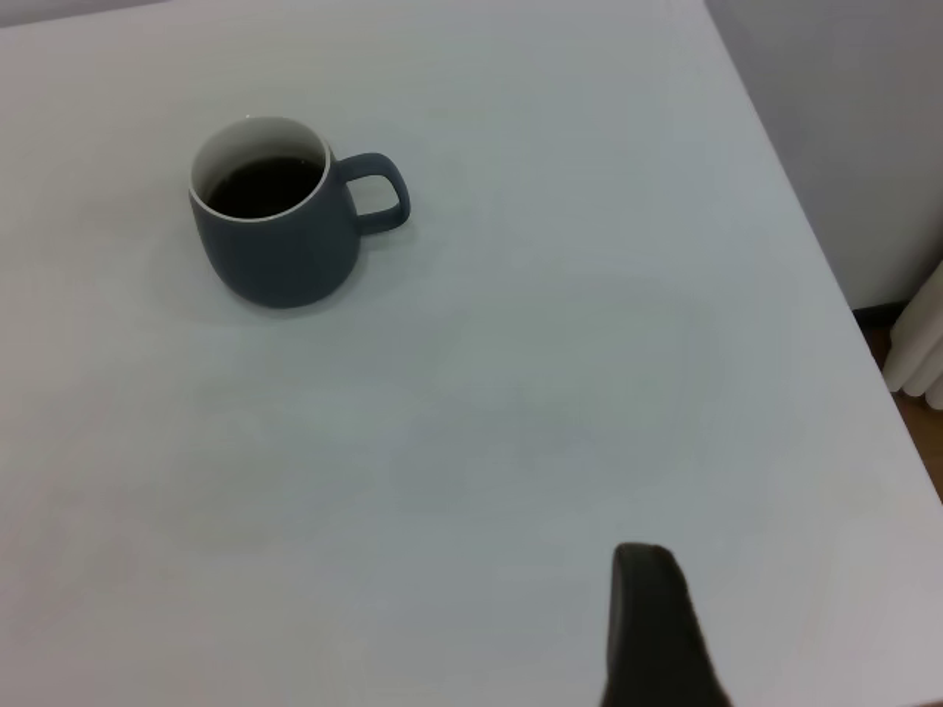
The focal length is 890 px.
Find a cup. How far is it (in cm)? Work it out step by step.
Pixel: (286, 258)
Opposite edges: (219, 133), (353, 266)
Size in pixels = √((353 - 219)² + (266 - 133)²) = 189 px
True size ≈ 11.1 cm
Depth = focal length · true size / size in pixels = 890 · 11.1 / 189 = 52.3 cm
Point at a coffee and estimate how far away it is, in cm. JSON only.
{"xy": [273, 184], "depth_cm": 56.3}
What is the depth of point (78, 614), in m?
0.467
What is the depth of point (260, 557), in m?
0.482
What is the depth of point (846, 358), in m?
0.543
